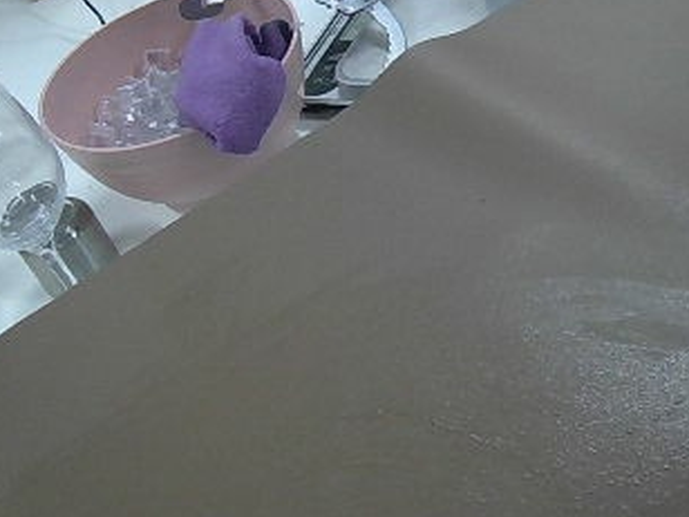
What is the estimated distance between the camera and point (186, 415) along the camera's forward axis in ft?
1.639

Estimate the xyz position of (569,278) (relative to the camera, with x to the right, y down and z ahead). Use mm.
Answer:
(106, 10, 486)

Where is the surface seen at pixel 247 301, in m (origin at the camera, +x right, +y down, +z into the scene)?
(-0.050, 0.022, 0.541)

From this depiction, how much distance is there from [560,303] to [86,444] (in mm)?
233

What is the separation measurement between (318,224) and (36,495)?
194 mm

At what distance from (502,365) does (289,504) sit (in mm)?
110

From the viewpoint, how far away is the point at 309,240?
560 millimetres

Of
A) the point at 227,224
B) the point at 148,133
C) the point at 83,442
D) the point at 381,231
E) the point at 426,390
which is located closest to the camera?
the point at 426,390

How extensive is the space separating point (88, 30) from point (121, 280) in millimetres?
526

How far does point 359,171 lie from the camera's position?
23.14 inches

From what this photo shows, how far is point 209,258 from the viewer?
1.882 ft

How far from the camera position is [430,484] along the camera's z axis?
43.1cm

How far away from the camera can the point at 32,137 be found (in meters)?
0.610

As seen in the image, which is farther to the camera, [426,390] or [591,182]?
[591,182]

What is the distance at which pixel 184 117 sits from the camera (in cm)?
66.8

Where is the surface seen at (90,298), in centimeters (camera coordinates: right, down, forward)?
(-13.8, 2.2, 57.9)

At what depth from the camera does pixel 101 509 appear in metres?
0.476

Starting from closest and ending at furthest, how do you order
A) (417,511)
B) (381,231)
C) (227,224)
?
1. (417,511)
2. (381,231)
3. (227,224)

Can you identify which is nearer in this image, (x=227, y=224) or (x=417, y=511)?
(x=417, y=511)

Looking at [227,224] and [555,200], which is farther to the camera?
[227,224]

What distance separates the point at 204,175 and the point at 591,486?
37.0 cm

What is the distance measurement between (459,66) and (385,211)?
0.409ft

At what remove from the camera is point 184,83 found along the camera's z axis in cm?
67.3
